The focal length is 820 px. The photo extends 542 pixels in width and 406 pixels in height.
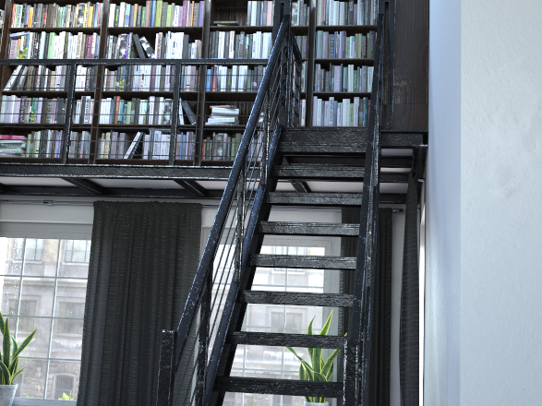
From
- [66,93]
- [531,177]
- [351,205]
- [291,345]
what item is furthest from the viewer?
[66,93]

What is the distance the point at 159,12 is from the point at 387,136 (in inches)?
121

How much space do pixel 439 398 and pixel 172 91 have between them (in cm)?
441

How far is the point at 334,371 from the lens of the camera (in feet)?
21.4

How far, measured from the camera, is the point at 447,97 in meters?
2.70

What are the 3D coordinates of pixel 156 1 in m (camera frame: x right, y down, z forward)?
(-0.99, -1.74, 7.01)

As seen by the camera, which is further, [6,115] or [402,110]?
[6,115]

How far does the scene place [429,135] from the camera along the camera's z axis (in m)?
4.39

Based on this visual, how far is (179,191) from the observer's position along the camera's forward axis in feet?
22.6

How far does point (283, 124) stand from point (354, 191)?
2060 mm

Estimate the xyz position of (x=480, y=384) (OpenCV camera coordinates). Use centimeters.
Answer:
(49, 43, 194)

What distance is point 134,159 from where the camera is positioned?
6756 millimetres

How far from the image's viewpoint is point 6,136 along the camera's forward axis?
22.9 feet

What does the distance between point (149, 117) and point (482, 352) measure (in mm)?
5211

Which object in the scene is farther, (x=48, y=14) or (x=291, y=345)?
(x=48, y=14)

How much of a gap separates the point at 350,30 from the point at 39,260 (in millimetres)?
3339

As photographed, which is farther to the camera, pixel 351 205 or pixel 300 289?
pixel 300 289

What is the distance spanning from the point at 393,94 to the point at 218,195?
2498 millimetres

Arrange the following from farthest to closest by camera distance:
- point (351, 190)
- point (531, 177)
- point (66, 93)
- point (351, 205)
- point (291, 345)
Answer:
point (66, 93)
point (351, 190)
point (351, 205)
point (291, 345)
point (531, 177)

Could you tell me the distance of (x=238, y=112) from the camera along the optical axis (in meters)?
6.74

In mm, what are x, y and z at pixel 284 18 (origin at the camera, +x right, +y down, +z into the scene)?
(82, -1094, 4815)

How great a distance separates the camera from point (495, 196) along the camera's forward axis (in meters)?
2.01

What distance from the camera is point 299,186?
6.15m
